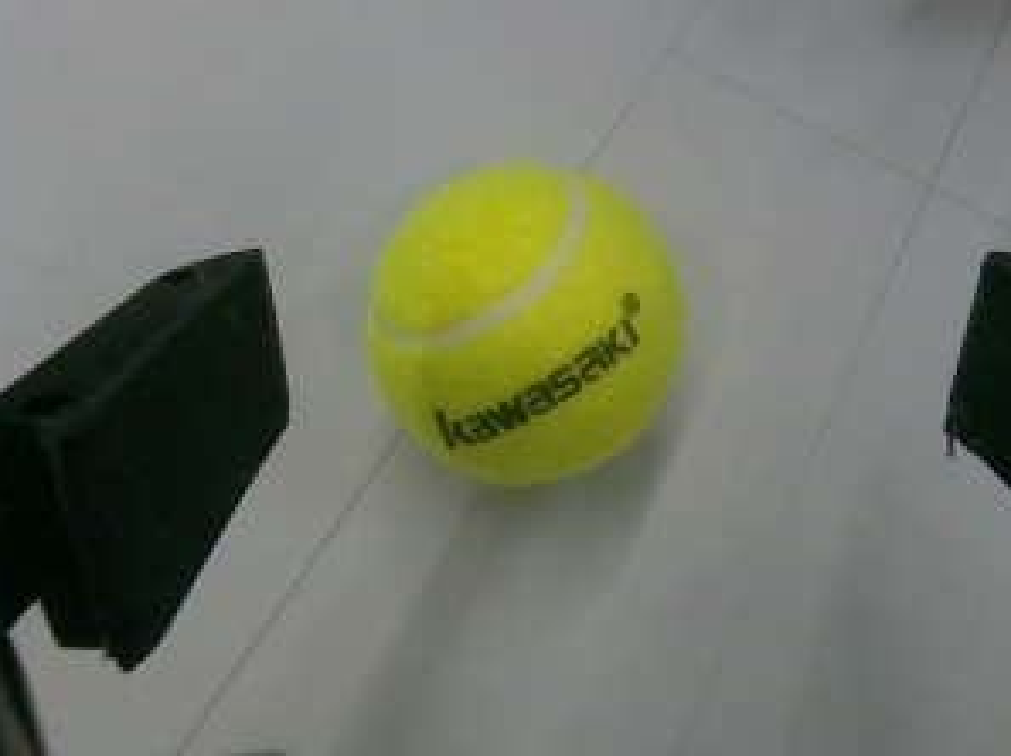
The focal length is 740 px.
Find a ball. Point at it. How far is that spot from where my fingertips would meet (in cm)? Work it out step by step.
Where the fingertips would meet: pixel (604, 315), depth ≈ 10.8 cm
Ball: pixel (525, 325), depth ≈ 12.9 cm
Forward = object depth - fingertip depth = 12.9 - 10.8 = 2.1 cm
Right of the fingertips ≈ -1.3 cm
Down from the fingertips ≈ 0.1 cm
Total distance = √(forward² + right² + down²) = √(2.1² + (-1.3)² + 0.1²) = 2.5 cm
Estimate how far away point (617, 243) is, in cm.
13.7
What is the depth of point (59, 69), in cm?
21.1
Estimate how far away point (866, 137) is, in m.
0.234
